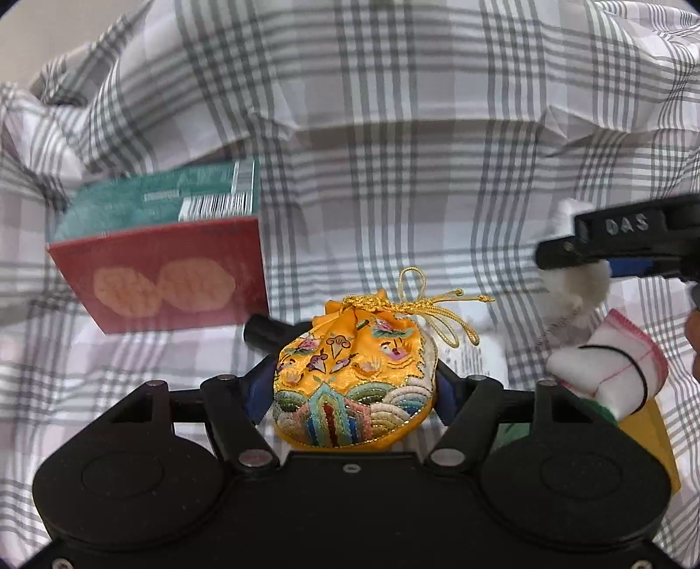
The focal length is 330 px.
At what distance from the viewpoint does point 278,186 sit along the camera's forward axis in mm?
217

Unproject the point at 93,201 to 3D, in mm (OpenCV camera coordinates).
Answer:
(-164, -54, 151)

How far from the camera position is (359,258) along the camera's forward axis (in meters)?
0.261

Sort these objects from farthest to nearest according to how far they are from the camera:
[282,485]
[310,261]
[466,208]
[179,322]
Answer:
[310,261] → [466,208] → [179,322] → [282,485]

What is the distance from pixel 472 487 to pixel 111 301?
0.712 ft

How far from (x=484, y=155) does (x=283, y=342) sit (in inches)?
7.30

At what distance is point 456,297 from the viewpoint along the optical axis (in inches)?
9.62

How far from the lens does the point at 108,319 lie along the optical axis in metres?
0.179

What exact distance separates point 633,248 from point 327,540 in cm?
14.9

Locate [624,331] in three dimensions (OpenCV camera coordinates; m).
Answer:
(0.185, 0.031, 0.165)

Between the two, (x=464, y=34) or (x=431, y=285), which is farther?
(x=431, y=285)

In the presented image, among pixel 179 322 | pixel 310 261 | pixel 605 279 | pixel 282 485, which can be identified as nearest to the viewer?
pixel 282 485

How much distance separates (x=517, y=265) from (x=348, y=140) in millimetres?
178

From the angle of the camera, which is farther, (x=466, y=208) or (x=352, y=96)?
(x=466, y=208)

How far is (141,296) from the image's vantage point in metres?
0.171

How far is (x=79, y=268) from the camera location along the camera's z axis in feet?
0.469

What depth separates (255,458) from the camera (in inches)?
2.31

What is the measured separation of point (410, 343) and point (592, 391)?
0.122 meters

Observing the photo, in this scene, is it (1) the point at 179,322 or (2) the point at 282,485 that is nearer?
(2) the point at 282,485

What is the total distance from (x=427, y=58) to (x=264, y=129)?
0.115 metres

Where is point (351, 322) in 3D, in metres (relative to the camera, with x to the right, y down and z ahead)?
(-0.001, 0.014, 0.129)

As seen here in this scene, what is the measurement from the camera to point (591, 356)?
16.1 centimetres

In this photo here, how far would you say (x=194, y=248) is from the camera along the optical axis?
0.158 m
